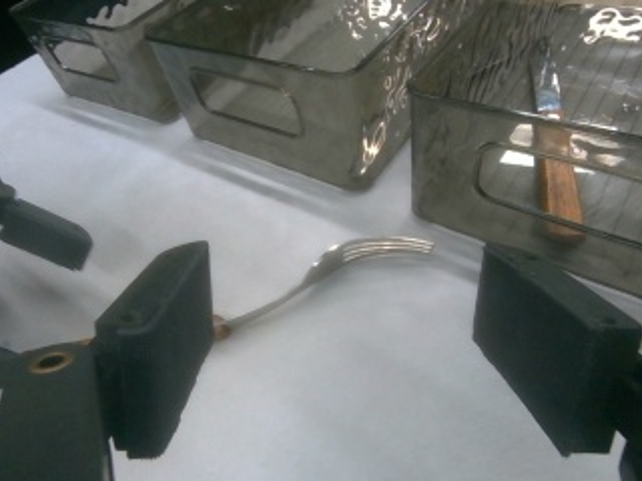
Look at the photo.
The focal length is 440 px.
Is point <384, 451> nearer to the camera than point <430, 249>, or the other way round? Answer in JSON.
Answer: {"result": "point <384, 451>"}
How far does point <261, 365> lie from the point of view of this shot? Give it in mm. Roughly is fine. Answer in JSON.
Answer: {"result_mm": 195}
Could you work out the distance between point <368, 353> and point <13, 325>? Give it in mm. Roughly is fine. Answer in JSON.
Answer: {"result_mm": 193}
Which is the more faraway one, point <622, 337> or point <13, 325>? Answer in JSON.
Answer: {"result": "point <13, 325>"}
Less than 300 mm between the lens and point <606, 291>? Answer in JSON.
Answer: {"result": true}
